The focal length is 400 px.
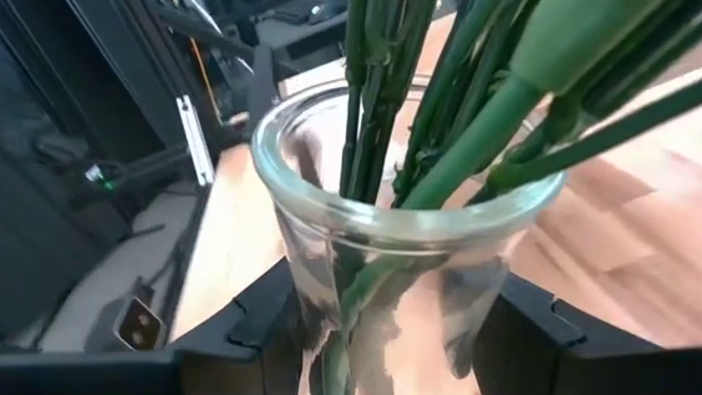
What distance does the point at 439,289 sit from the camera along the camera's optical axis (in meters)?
0.065

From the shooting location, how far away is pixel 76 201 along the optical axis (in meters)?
0.691

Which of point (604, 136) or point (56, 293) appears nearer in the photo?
point (604, 136)

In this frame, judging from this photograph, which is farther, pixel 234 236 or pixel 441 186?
pixel 234 236

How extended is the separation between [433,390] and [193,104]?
647 mm

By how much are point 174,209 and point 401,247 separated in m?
2.875

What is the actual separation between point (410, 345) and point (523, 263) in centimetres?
23.9

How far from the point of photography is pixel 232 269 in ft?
1.327

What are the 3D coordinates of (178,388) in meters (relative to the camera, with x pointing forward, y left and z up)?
(0.036, 0.016, -0.017)

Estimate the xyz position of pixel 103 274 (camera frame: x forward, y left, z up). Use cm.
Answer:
(225.4, 139.5, -43.5)

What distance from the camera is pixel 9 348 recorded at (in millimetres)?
1905

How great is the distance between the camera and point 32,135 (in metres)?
0.611

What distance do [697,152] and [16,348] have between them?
257.4cm

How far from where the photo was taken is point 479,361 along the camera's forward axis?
8.6cm

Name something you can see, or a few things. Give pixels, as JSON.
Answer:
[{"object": "clear glass vase", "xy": [379, 257]}]

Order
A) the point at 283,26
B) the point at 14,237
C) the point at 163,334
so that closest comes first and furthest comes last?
the point at 163,334, the point at 283,26, the point at 14,237

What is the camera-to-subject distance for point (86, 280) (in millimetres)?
2251

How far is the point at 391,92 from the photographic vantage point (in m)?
0.070
